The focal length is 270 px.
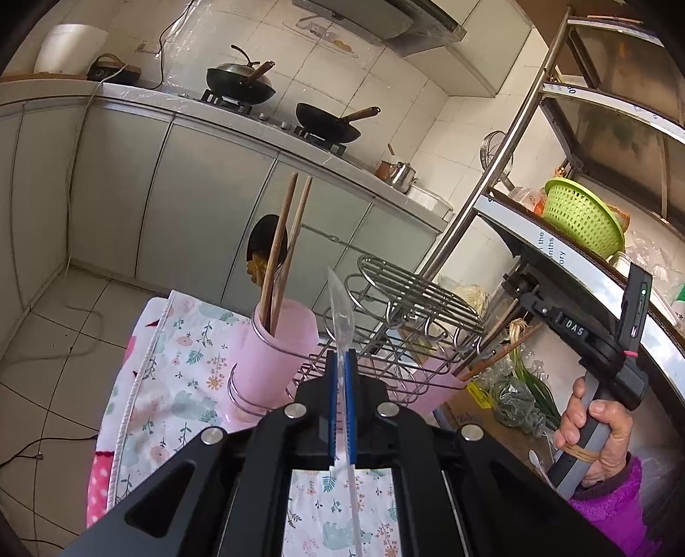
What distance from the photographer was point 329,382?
0.325 ft

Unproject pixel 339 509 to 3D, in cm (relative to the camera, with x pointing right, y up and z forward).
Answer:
(-0.4, -27.0, 23.1)

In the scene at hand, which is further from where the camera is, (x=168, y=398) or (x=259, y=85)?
(x=259, y=85)

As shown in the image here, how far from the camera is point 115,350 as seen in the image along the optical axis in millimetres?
634

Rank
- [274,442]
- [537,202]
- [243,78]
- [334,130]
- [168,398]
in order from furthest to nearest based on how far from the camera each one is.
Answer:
[334,130] > [243,78] > [537,202] > [168,398] > [274,442]

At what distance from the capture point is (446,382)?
28.3 cm

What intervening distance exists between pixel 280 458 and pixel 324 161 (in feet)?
3.014

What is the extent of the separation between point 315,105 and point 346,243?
0.807m

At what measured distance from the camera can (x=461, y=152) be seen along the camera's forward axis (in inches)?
45.86

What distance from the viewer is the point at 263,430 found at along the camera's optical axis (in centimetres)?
6.9

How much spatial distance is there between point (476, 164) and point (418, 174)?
0.401 metres

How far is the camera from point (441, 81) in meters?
1.196

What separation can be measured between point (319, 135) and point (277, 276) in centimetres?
101.6

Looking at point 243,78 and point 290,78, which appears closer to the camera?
point 243,78

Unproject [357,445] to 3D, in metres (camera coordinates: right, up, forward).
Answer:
(0.005, -0.049, 0.069)

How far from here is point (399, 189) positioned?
126.8cm

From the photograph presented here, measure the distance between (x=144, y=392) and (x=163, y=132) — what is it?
813 millimetres

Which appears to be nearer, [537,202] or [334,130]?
[537,202]

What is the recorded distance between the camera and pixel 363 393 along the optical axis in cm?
9.1

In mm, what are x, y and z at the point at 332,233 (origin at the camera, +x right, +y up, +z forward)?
(-37, 175, 1027)

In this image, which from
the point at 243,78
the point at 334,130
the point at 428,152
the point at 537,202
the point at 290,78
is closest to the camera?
the point at 537,202

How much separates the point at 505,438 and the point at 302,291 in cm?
92.5

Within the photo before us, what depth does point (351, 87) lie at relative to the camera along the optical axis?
1.197 m
